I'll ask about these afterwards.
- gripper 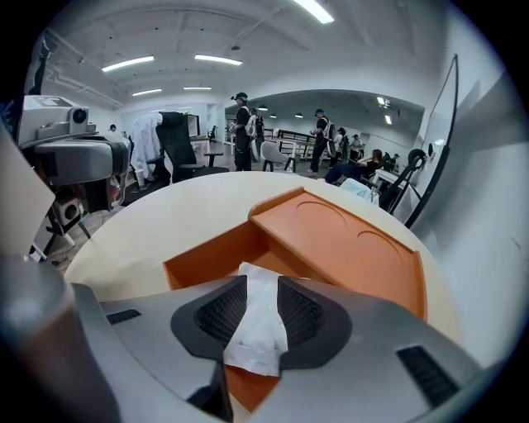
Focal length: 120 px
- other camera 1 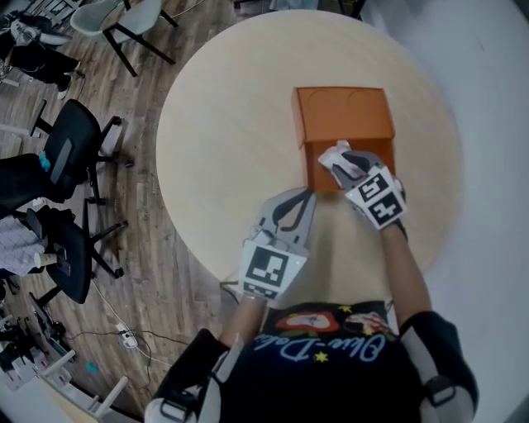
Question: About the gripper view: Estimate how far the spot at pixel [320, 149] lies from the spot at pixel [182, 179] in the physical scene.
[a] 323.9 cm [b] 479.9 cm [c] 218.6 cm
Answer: a

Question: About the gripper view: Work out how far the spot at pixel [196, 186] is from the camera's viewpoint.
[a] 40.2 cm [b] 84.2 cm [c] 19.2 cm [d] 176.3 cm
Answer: a

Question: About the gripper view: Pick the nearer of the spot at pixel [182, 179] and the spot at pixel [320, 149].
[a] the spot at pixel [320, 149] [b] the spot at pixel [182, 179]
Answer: b

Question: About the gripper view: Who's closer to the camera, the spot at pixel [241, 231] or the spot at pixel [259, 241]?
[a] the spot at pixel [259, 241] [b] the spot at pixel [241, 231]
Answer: b

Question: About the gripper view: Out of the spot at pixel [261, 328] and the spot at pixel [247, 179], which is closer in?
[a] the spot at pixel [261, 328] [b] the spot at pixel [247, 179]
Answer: a

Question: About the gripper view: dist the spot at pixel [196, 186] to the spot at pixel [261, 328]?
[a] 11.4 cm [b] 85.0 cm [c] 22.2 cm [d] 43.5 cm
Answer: d

